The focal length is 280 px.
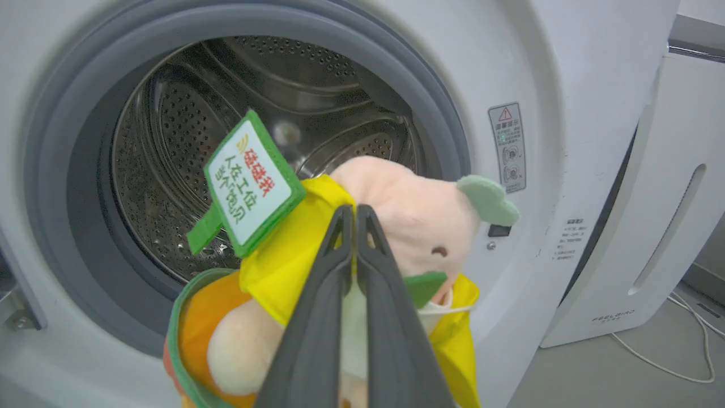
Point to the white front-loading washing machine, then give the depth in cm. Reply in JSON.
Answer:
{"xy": [566, 68], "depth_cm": 19.5}

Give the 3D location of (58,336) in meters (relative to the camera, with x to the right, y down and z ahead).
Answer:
(-0.259, 0.119, 0.223)

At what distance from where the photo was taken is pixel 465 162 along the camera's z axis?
23.2 centimetres

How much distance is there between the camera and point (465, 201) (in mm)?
118

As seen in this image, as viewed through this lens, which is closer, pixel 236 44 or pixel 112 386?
pixel 112 386

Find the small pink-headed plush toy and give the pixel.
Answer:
(408, 215)

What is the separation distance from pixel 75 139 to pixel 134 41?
0.247 feet

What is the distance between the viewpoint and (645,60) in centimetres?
20.6

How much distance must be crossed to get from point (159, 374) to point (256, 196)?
280 mm

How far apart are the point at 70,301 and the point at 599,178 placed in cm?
46.2

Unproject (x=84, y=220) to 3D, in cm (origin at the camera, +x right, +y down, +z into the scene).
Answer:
(-21.4, 1.7, 20.8)

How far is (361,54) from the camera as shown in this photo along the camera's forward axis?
0.182 m

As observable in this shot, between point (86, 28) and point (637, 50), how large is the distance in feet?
1.229

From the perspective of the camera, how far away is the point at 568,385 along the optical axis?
615 millimetres

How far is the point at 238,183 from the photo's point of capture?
0.109 meters

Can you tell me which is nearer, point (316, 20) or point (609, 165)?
point (316, 20)

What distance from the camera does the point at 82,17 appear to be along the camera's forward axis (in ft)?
0.481

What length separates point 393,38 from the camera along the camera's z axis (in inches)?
7.16

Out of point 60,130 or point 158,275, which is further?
point 158,275
